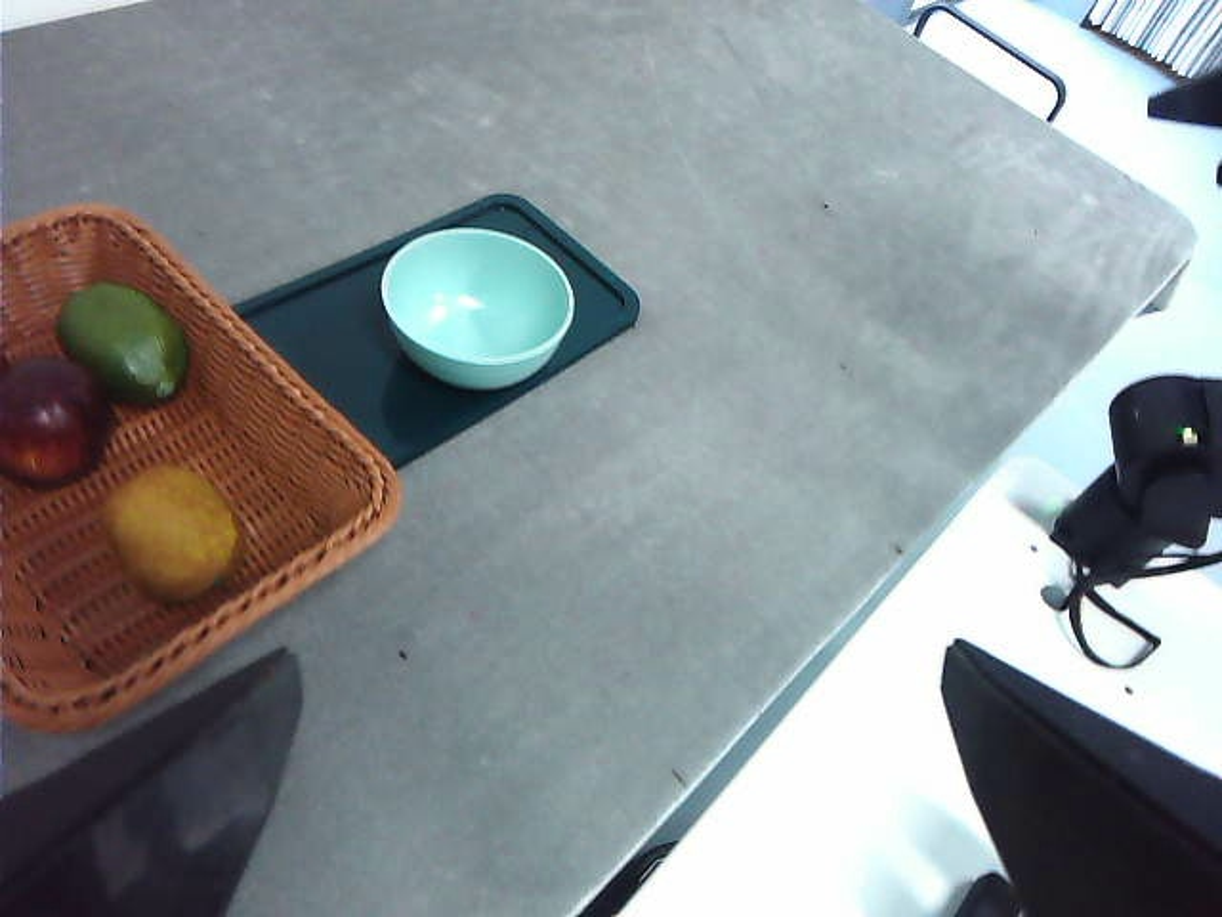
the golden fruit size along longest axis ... 0.074 meters
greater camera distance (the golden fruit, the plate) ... The plate
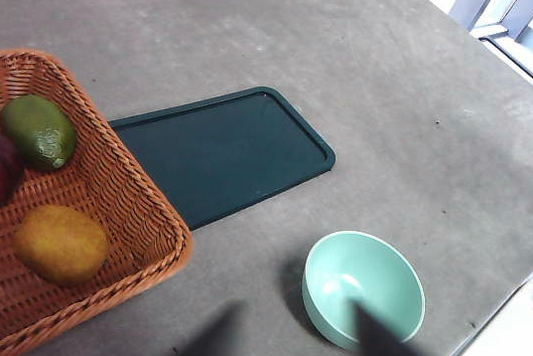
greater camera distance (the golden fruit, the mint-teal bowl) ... The mint-teal bowl
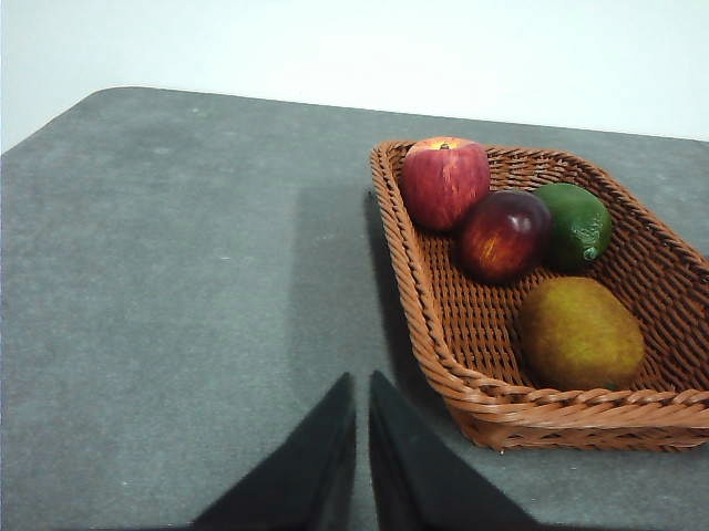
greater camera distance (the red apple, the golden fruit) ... The red apple
